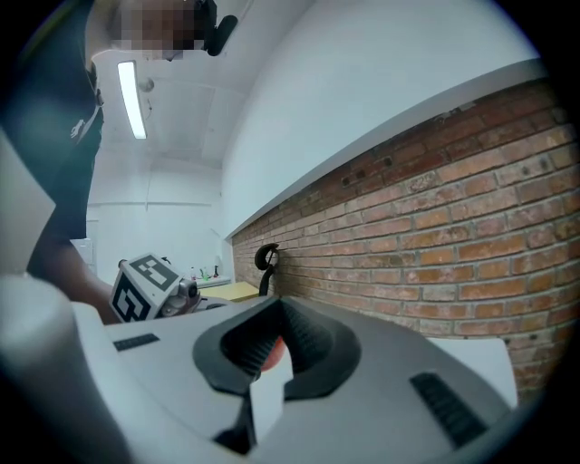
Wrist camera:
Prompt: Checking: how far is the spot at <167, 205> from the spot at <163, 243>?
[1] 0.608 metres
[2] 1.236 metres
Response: 1

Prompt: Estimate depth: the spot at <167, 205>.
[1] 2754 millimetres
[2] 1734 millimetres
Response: 2

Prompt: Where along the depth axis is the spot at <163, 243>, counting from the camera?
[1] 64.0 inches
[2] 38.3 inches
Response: 1

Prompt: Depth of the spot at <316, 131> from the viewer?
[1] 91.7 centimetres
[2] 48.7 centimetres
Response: 2

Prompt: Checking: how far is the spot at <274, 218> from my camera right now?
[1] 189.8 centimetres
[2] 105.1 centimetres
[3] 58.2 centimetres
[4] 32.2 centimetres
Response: 2

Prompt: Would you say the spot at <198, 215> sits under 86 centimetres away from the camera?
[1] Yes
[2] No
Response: 2

